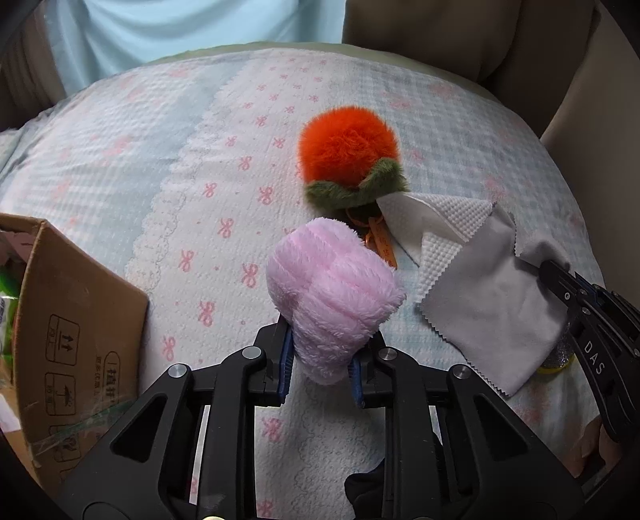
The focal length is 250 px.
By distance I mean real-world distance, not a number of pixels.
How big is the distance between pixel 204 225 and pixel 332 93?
0.715ft

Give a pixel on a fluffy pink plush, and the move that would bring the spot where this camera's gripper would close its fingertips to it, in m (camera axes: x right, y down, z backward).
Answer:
(331, 296), offset (0.004, -0.018, 0.053)

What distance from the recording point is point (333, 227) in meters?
0.094

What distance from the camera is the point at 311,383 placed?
0.123 metres

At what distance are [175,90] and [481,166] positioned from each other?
42.0cm

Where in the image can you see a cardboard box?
(76, 315)

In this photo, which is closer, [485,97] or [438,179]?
[438,179]

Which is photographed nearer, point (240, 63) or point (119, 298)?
point (119, 298)

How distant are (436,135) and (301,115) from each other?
14.9cm

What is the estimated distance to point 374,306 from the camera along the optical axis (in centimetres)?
7.6

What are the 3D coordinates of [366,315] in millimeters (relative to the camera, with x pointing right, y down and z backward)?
(14, 22, -75)

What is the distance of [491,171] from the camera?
0.217 meters

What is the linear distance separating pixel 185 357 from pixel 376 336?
113 millimetres

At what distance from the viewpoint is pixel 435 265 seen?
148 millimetres

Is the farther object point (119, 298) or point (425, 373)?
point (119, 298)

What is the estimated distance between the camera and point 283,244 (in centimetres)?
9.2

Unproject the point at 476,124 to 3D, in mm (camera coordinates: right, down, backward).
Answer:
(217, -168, -263)

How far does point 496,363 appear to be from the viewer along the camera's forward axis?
125 mm

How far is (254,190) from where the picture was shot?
0.181 metres

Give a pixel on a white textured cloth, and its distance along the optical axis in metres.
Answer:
(435,223), 0.152 metres
